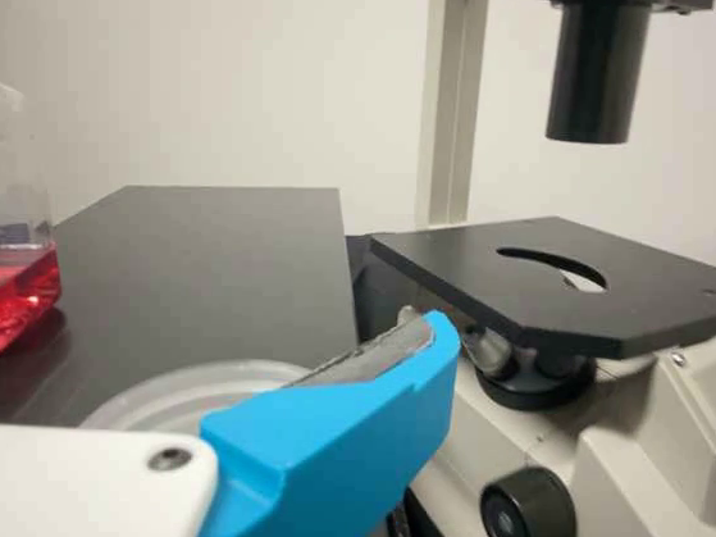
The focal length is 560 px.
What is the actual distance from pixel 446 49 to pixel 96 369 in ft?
1.015

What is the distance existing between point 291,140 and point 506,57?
42.8 cm

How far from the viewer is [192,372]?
22.1 centimetres

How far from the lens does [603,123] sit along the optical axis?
296 millimetres

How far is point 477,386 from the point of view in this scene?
0.369m

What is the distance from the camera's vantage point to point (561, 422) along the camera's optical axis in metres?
0.325

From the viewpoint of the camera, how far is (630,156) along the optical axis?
3.377 feet

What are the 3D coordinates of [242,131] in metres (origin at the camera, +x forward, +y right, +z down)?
(1.063, -0.219, -0.261)

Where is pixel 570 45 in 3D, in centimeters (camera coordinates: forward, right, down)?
(29.4, 11.4, -11.9)

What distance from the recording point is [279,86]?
1.035 meters

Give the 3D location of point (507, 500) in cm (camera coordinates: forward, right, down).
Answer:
(28.4, 7.6, 11.7)

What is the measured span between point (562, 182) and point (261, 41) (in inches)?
24.79

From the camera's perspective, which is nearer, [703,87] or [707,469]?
[707,469]

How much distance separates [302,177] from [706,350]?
0.905 metres

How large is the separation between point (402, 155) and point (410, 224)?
141mm

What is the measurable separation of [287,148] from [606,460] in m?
0.904

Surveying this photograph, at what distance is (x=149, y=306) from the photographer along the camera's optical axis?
331mm

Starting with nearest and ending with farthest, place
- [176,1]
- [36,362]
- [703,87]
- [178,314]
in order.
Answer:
[36,362] → [178,314] → [703,87] → [176,1]

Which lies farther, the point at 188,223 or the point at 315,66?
the point at 315,66

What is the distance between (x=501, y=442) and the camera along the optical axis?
13.05 inches

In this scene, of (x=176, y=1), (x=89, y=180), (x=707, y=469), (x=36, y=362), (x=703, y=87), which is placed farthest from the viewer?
(x=89, y=180)

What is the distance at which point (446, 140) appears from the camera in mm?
427

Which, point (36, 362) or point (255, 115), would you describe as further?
point (255, 115)
